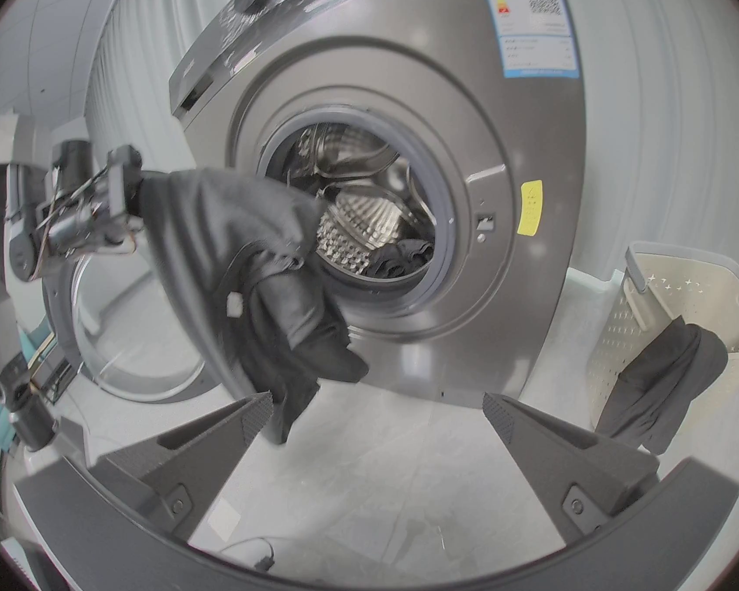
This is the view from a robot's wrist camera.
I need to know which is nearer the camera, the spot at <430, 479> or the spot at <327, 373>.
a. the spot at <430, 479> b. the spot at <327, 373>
b. the spot at <327, 373>
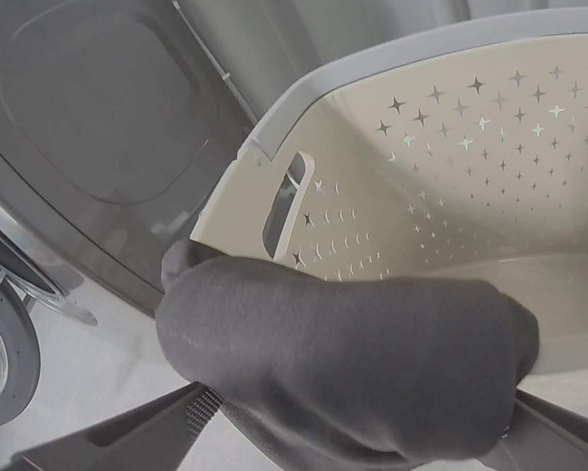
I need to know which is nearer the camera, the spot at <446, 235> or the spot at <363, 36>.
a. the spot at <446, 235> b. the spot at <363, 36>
a. the spot at <446, 235>
